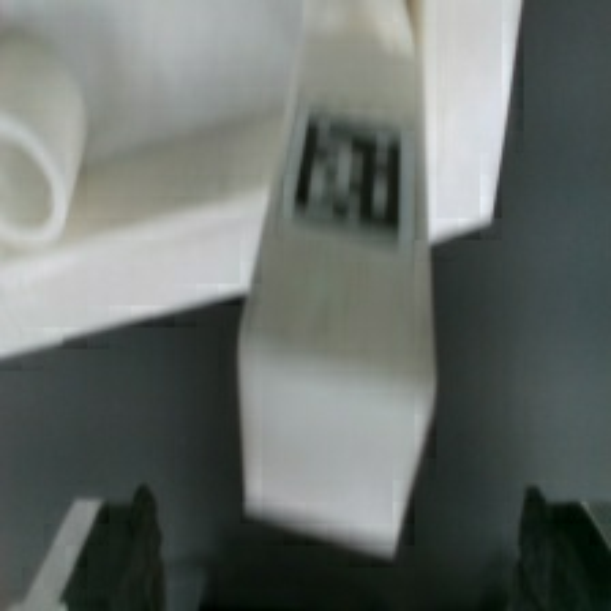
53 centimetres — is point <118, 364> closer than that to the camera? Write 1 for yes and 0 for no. 1
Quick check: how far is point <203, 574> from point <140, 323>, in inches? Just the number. 7.5
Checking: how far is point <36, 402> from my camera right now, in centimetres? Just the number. 24.9
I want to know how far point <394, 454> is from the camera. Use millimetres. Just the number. 75
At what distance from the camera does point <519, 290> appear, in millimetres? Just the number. 227
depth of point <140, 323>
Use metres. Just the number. 0.224
